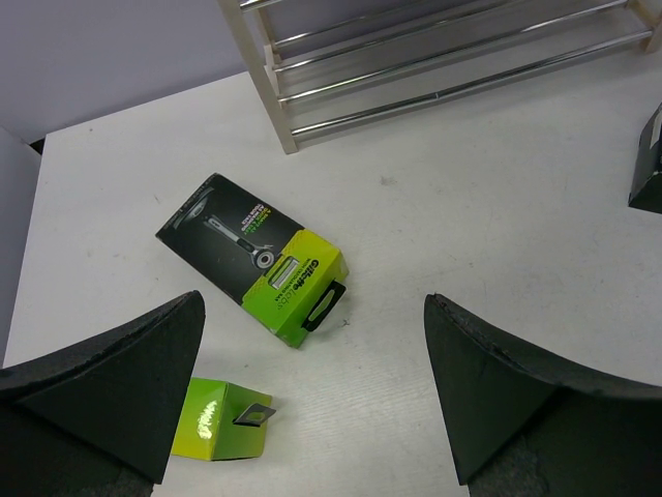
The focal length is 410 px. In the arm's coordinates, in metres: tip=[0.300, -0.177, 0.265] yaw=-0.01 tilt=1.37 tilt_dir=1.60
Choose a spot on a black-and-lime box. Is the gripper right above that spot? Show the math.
Black-and-lime box: pixel (253, 254)
Going straight down, the gripper lands at: (376, 399)
Error right in the image ≈ -0.108 m
Error up in the image ≈ 0.127 m
Image right, in the arm's axes = (cos(yaw), sin(yaw)) = (cos(-0.01), sin(-0.01)) = (1.000, -0.010)
Image up, in the arm's axes = (-sin(yaw), cos(yaw)) = (0.010, 1.000)
Move = error right × image right + error up × image up = -0.108 × (1.000, -0.010) + 0.127 × (0.010, 1.000) = (-0.107, 0.128) m
New position = tip + move = (0.300, -0.177) + (-0.107, 0.128) = (0.193, -0.049) m
Distance to move = √((-0.107)² + 0.128²) = 0.167 m
Lined up (within 0.02 m)? 0.167 ≥ 0.02, so no
